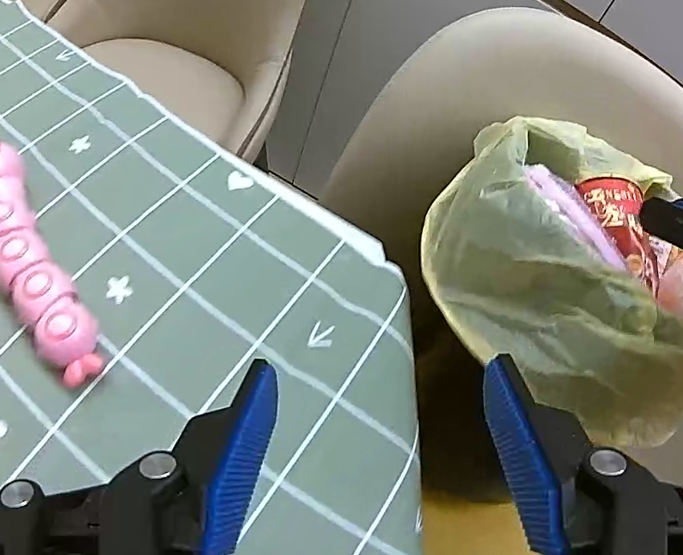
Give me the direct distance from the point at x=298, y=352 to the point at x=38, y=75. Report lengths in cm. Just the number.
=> 27.7
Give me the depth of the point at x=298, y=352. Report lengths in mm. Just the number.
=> 246
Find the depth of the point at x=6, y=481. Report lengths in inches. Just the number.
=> 6.8
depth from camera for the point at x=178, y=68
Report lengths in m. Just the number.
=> 0.820
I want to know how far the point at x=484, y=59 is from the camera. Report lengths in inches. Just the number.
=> 12.2
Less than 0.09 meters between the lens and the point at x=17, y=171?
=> No.
